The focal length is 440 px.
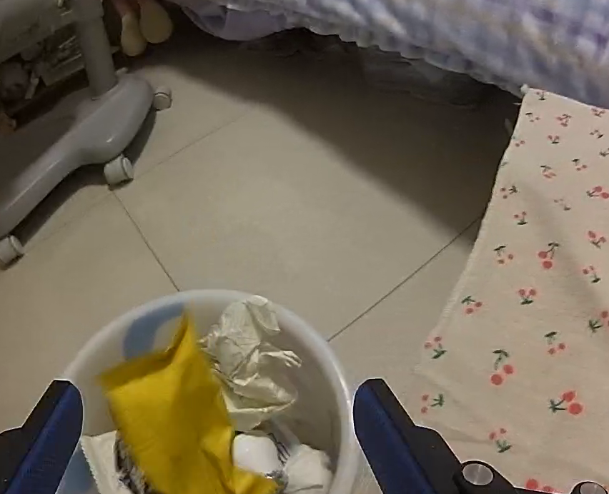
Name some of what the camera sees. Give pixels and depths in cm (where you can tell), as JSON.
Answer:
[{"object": "crumpled paper", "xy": [249, 360], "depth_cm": 24.7}, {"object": "grey chair", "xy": [42, 125], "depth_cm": 99.0}, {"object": "yellow wrapper", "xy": [180, 432]}]

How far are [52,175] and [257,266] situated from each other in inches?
21.36

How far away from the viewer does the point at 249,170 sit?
2.786 ft

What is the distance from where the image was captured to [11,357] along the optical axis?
642 mm

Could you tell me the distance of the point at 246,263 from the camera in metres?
0.694

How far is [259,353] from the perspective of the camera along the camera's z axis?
0.811 ft

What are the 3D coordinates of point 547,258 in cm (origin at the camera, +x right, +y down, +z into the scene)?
(14.5, 0.5, 23.4)

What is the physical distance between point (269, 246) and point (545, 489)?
590 mm

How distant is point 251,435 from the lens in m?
0.257

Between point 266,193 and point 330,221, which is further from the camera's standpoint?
point 266,193

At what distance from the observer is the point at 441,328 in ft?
0.747

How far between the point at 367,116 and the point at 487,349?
2.519 feet

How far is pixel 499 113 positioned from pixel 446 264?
0.423 meters

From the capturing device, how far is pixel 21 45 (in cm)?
72.1

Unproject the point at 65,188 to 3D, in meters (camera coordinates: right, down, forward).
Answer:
(-0.575, -0.152, 0.956)

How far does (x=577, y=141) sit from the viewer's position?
295mm

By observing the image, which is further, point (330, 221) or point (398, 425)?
point (330, 221)

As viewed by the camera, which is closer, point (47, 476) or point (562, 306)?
point (47, 476)
